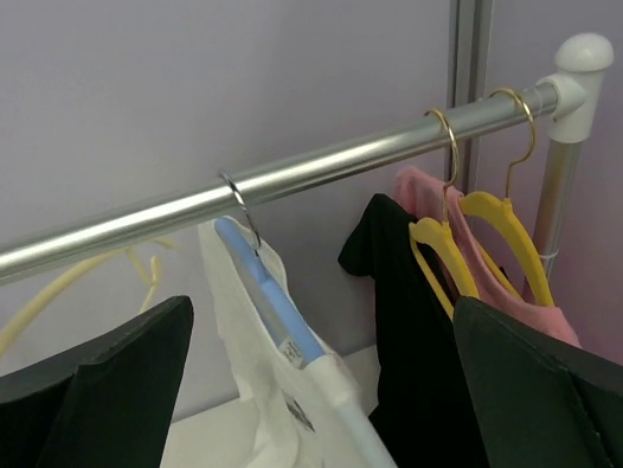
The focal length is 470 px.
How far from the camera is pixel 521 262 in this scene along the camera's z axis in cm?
31.5

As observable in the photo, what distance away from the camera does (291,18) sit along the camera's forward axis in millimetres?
432

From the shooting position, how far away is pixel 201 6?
404mm

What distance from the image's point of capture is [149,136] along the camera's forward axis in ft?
1.488

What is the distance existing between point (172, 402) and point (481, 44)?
1.546ft

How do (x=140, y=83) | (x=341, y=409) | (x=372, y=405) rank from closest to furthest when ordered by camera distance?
(x=341, y=409) → (x=140, y=83) → (x=372, y=405)

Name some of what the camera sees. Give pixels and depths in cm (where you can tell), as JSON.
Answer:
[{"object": "pink garment", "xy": [537, 313], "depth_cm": 30.2}, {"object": "blue hanger", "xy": [268, 295]}, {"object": "black shirt", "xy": [418, 346], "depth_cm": 45.1}]

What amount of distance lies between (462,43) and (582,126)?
23.6cm

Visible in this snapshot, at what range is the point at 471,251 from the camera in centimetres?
37.8

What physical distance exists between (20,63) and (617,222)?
0.510 m

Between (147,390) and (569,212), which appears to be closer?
(147,390)

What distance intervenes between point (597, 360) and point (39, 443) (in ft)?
0.332

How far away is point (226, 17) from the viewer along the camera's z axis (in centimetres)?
41.5

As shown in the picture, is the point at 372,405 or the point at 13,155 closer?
the point at 13,155

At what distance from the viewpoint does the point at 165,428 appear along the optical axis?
0.411 ft

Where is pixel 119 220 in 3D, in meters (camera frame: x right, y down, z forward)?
(-0.094, -0.006, 0.231)

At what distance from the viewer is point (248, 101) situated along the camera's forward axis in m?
0.464

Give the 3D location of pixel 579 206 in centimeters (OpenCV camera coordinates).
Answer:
(24.4, -2.5, 41.2)
